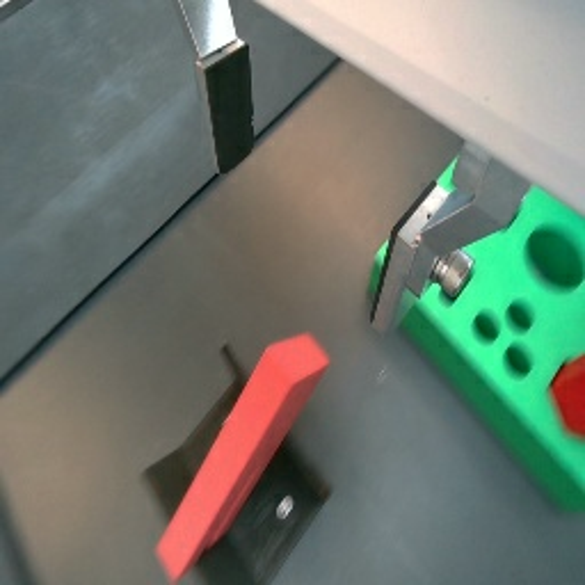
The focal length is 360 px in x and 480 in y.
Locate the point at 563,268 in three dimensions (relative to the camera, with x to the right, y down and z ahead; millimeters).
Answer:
(280, -18, 356)

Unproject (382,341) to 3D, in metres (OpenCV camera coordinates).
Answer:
(0.099, 0.038, 0.365)

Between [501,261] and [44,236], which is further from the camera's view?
[44,236]

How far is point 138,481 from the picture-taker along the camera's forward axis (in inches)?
13.08

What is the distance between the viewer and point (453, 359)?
1.065 ft

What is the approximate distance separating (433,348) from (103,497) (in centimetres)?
32.8

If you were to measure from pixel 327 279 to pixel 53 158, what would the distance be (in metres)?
0.302

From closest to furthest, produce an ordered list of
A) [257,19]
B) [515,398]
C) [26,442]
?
[515,398] < [26,442] < [257,19]

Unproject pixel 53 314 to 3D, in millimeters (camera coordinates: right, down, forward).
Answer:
(-249, 17, 379)

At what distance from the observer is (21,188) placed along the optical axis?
356 millimetres

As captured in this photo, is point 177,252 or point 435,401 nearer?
point 435,401

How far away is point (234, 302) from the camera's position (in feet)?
1.271

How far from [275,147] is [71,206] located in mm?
239

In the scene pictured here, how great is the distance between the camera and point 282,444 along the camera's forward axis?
1.052 ft

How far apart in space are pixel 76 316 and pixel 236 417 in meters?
0.263

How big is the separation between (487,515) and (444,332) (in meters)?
0.125

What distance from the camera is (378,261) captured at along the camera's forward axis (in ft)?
1.127

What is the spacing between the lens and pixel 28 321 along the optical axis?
36.9 centimetres

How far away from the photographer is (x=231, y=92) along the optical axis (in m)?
0.153

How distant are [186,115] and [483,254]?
0.340 m

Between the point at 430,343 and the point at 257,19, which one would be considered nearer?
the point at 430,343

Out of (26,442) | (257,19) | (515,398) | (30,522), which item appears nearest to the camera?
(515,398)

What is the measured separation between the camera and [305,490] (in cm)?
31.6
